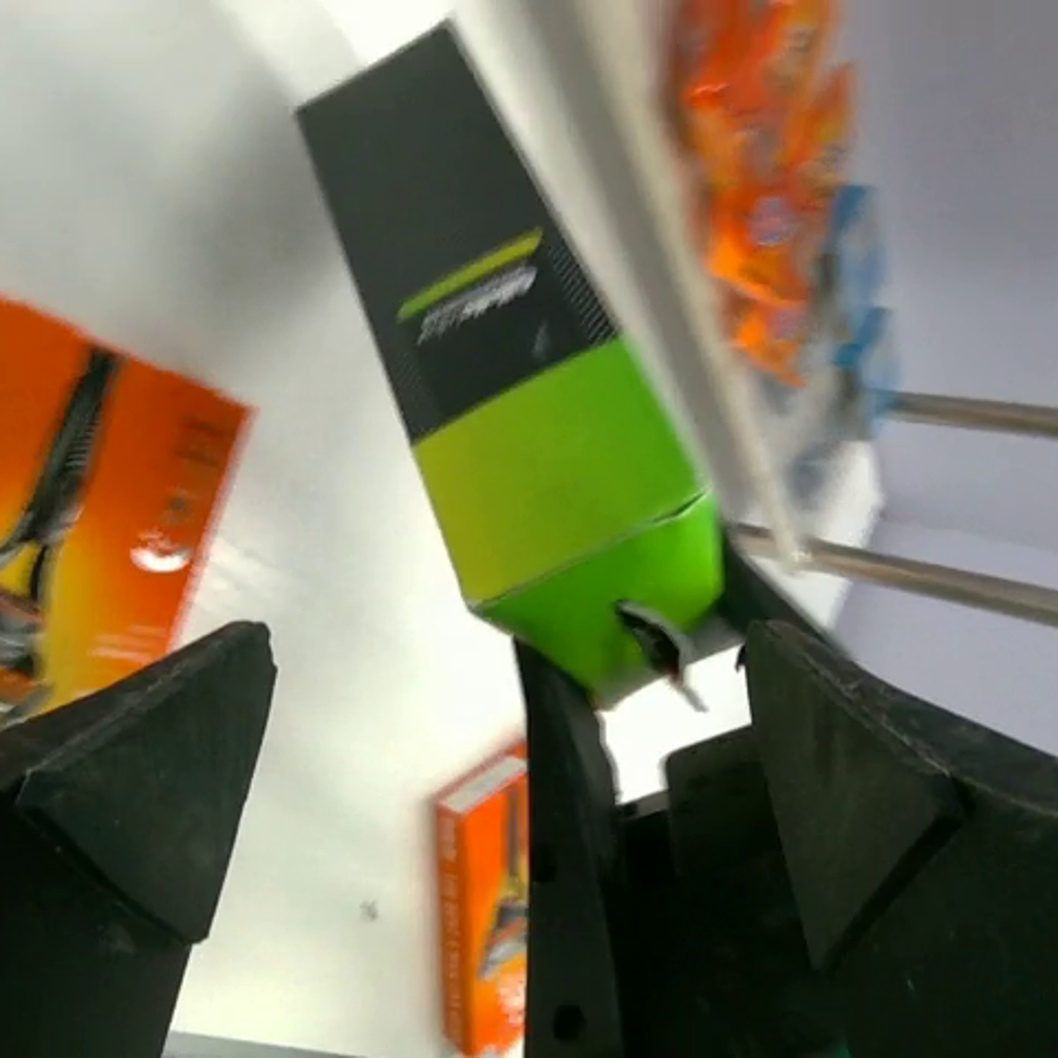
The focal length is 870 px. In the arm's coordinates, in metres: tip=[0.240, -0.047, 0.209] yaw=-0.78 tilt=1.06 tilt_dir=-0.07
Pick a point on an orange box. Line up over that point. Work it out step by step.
Orange box: at (34, 490)
Going straight down, the gripper lands at: (47, 501)
Error right in the image ≈ -0.004 m
Error up in the image ≈ 0.004 m
Image right, in the arm's axes = (cos(yaw), sin(yaw)) = (cos(-0.78), sin(-0.78)) = (0.711, -0.703)
Image up, in the arm's axes = (-sin(yaw), cos(yaw)) = (0.703, 0.711)
Move = error right × image right + error up × image up = -0.004 × (0.711, -0.703) + 0.004 × (0.703, 0.711) = (0.000, 0.006) m
Target = tip + move = (0.240, -0.047) + (0.000, 0.006) = (0.240, -0.041) m
Distance to move = √(0.000² + 0.006²) = 0.006 m
Lined up already (within 0.02 m)? 0.006 < 0.02, so yes
